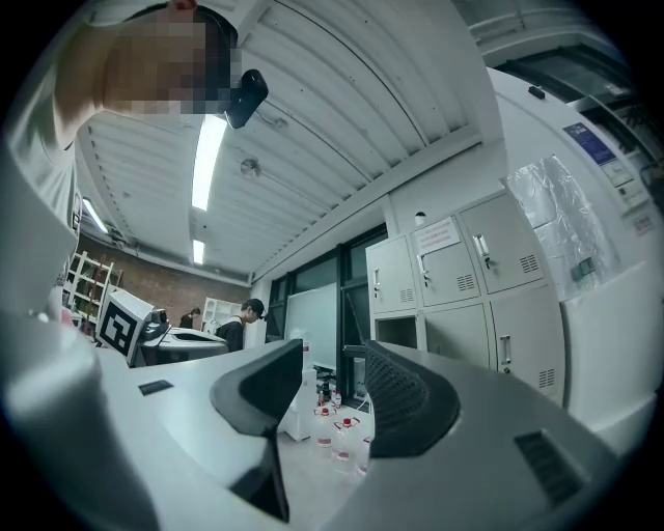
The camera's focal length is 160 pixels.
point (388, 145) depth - 1.30 m
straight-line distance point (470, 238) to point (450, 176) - 0.96 m
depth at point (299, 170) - 1.59 m
